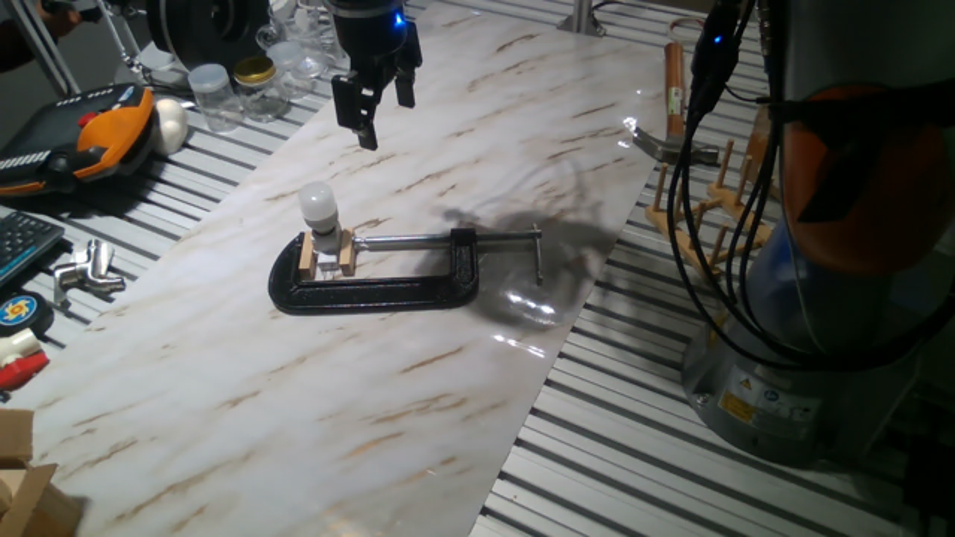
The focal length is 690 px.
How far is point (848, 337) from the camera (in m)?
0.64
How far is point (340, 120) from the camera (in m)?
0.75
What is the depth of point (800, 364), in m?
0.66
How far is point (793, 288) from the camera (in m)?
0.66
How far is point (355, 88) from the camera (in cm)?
72.3
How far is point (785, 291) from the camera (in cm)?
66.5
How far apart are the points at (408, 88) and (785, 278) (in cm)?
47.7
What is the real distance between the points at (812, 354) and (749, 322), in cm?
6.4
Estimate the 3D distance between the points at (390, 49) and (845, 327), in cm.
52.7
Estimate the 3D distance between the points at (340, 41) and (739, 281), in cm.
48.8
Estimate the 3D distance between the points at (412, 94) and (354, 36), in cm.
14.4
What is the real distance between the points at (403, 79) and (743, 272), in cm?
44.8
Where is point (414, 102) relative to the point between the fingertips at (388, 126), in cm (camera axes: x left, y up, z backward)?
-2.9, 3.3, -1.6
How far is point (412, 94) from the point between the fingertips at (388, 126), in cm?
4.9
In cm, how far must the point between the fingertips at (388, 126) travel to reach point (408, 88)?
5.1
